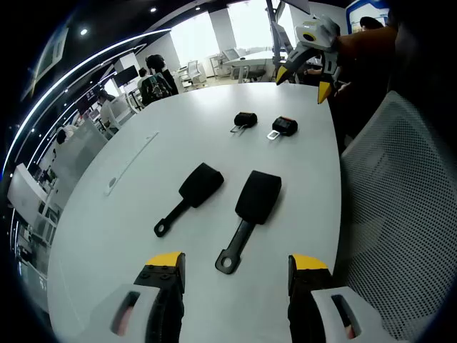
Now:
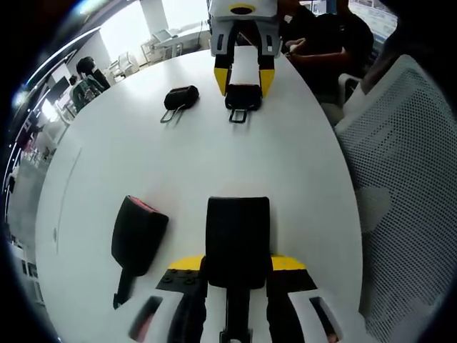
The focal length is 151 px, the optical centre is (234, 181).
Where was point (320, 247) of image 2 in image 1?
[308, 223]
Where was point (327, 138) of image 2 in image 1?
[329, 158]
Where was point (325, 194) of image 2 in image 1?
[318, 191]
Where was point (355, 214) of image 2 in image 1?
[341, 208]
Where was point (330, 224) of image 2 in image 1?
[319, 210]
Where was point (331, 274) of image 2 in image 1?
[315, 245]
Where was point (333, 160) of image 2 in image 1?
[330, 172]
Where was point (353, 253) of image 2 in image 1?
[335, 235]
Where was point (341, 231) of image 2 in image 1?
[327, 217]
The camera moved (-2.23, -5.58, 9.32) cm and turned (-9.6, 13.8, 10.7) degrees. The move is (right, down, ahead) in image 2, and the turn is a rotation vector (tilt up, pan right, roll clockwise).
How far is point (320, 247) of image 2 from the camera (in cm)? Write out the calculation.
In image 1: (308, 223)
Lens distortion: too large to triangulate
Depth by eye ≈ 12.0 cm
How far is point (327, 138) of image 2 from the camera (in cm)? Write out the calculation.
In image 1: (329, 158)
Lens distortion: too large to triangulate
Depth by eye ≈ 17.1 cm
